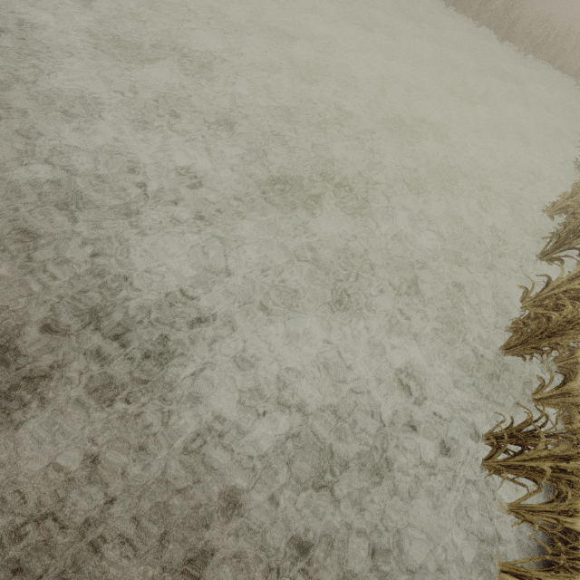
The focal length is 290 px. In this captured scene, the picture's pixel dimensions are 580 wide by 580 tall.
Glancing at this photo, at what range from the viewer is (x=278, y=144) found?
6.69 metres

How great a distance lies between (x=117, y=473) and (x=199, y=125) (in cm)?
626

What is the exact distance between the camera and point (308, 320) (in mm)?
4602

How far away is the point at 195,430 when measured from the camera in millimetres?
3400

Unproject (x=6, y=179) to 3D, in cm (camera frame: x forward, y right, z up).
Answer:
(423, -414, 161)

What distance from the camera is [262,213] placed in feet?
17.9

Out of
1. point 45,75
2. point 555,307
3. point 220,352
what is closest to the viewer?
point 220,352

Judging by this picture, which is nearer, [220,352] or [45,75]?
[220,352]

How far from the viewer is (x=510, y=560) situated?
12.1 ft

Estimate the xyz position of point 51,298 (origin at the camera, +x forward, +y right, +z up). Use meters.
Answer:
(3.64, -3.00, -0.11)

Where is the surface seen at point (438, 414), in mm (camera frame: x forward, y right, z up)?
(4426, 2261, -1902)

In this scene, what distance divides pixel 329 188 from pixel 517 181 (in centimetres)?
741

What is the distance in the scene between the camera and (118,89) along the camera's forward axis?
5.95 m

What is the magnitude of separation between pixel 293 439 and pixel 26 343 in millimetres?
3331

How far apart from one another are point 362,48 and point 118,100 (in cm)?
1057

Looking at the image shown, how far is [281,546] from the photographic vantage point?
3.10 metres

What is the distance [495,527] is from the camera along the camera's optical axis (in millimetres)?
3826

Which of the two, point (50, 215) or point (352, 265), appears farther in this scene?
point (352, 265)

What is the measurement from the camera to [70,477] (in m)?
2.89

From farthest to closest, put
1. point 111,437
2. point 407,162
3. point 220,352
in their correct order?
point 407,162, point 220,352, point 111,437

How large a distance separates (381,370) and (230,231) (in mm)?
3389

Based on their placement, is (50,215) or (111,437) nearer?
(111,437)
